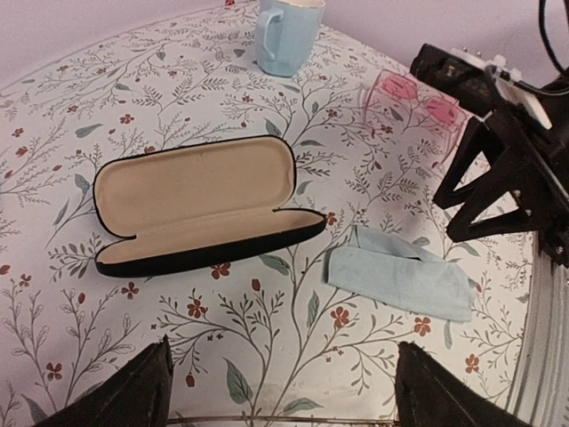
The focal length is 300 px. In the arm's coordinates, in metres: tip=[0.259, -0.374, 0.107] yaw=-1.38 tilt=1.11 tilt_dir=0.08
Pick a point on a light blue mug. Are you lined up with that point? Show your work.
Light blue mug: pixel (287, 28)
Spot straight below the gripper: (249, 383)
Error right in the image ≈ 0.008 m
Error up in the image ≈ 0.348 m
Image right, in the arm's axes = (cos(yaw), sin(yaw)) = (cos(-1.38), sin(-1.38)) = (0.190, -0.982)
Image up, in the arm's axes = (-sin(yaw), cos(yaw)) = (0.982, 0.190)
Move = error right × image right + error up × image up = 0.008 × (0.190, -0.982) + 0.348 × (0.982, 0.190) = (0.343, 0.058) m
Target = tip + move = (0.259, -0.374) + (0.343, 0.058) = (0.602, -0.316) m
Distance to move = √(0.343² + 0.058²) = 0.348 m
Lined up (within 0.02 m)? 0.348 ≥ 0.02, so no
